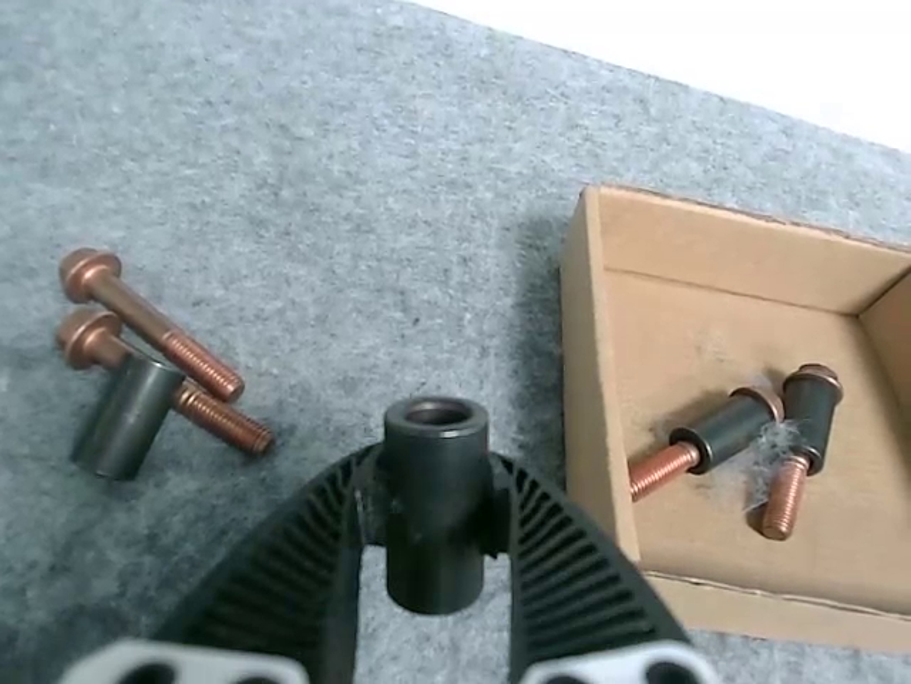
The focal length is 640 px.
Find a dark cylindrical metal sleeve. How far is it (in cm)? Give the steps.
Pixel: (116, 441)
Edges: (97, 475), (155, 361)
Apparent span = √((155 - 97)² + (475 - 361)²) = 128 px
Real span ≈ 3.4 cm
Distance from the camera = focal length · real span / apparent span = 640 · 3.4 / 128 = 17.0 cm
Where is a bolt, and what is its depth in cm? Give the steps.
Pixel: (90, 271)
Edges: (64, 258), (238, 374)
Apparent span = √((238 - 64)² + (374 - 258)²) = 209 px
Real span ≈ 6.8 cm
Distance from the camera = focal length · real span / apparent span = 640 · 6.8 / 209 = 20.8 cm
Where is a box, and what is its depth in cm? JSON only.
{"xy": [693, 299], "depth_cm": 28.0}
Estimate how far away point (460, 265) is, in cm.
26.5
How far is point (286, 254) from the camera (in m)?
0.25
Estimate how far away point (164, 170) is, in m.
0.26
